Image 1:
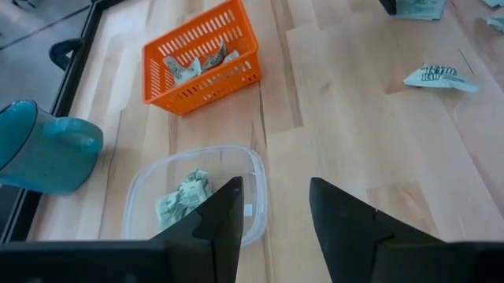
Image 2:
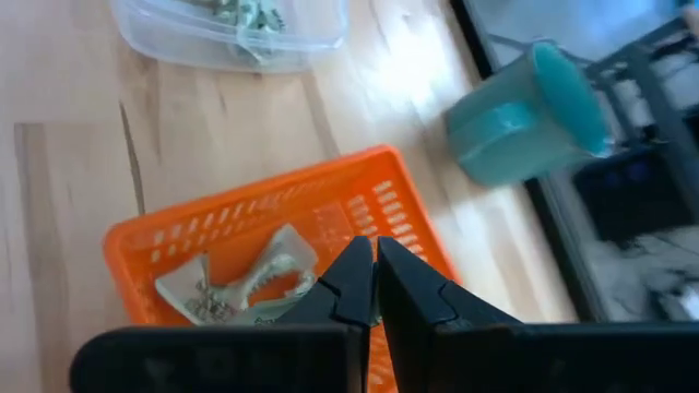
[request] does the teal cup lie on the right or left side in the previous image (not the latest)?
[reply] Left
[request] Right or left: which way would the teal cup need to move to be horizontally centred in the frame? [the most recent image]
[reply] Left
